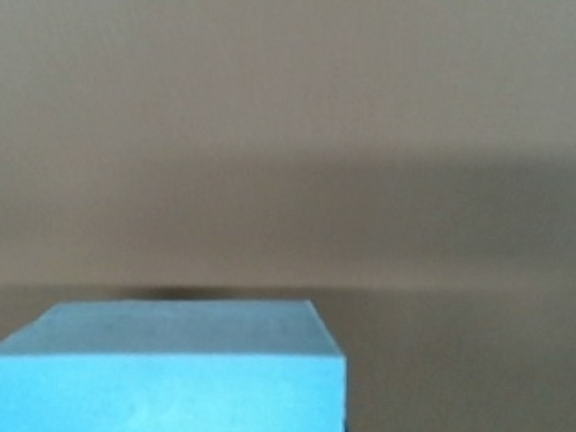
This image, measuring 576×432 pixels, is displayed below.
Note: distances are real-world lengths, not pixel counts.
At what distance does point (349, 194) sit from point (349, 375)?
54 millimetres

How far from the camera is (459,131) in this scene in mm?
196

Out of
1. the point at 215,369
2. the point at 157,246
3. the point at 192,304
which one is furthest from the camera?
the point at 157,246

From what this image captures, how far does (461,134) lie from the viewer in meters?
0.196

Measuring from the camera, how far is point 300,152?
0.194m

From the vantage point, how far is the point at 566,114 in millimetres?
197

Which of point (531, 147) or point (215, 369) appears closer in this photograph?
point (215, 369)

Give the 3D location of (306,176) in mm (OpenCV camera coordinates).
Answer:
(5, -11, 195)

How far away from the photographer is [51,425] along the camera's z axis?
0.113m

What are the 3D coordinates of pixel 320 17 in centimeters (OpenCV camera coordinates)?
(0.8, -5.3, 18.6)

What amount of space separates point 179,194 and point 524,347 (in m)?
0.109

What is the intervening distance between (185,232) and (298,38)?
0.062 m

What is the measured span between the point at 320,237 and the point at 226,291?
0.101 feet

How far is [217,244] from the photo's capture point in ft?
0.647

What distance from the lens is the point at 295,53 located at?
7.39 inches

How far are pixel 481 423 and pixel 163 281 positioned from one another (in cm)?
10.3

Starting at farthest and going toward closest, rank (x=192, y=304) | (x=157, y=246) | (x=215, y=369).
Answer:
(x=157, y=246) → (x=192, y=304) → (x=215, y=369)

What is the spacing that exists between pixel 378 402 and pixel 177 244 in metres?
0.075

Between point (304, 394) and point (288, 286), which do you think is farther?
point (288, 286)

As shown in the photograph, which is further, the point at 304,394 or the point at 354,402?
the point at 354,402

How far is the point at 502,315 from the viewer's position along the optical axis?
8.20 inches

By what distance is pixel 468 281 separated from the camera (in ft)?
0.673

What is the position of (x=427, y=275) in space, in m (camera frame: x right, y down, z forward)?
(0.039, 0.017, 0.204)
